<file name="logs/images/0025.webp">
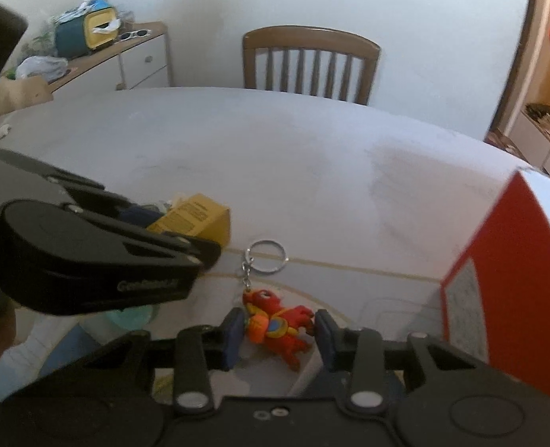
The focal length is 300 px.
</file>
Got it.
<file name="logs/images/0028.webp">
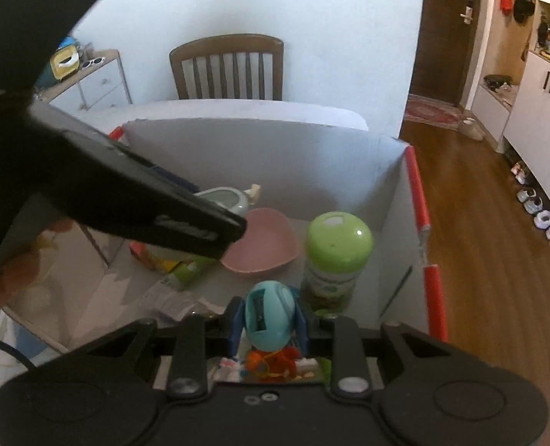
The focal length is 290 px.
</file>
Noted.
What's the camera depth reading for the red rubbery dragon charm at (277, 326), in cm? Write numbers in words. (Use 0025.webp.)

Thirteen centimetres.

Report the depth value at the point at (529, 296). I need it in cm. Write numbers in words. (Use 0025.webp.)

Nine centimetres.

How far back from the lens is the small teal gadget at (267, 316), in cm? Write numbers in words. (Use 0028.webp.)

Thirteen centimetres.

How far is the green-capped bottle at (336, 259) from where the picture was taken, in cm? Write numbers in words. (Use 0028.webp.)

Seventeen centimetres.

